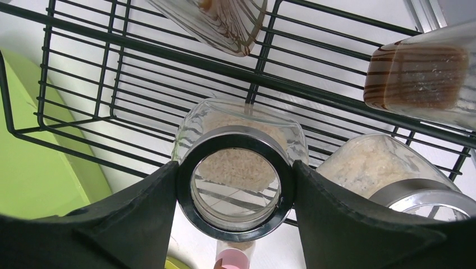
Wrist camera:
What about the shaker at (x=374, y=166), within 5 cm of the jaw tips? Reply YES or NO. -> NO
